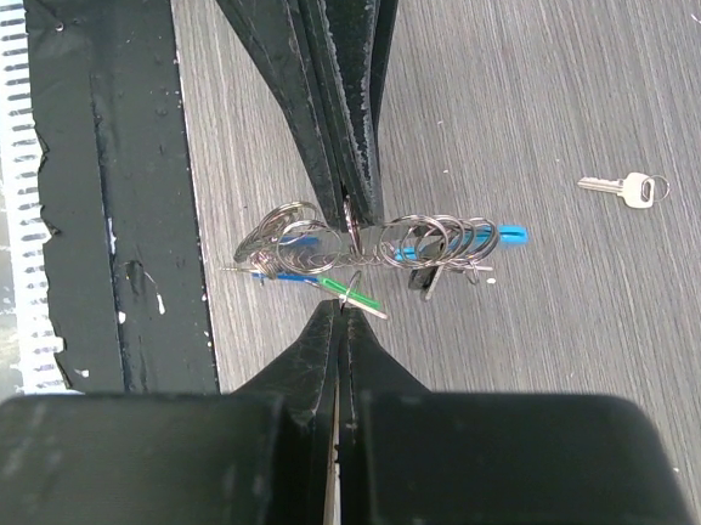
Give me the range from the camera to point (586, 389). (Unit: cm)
31.4 cm
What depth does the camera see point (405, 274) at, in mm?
319 mm
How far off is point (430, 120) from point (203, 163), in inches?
6.2 in
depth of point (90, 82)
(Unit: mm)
325 mm
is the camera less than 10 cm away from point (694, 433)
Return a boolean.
False
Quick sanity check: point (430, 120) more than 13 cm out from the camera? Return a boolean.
True
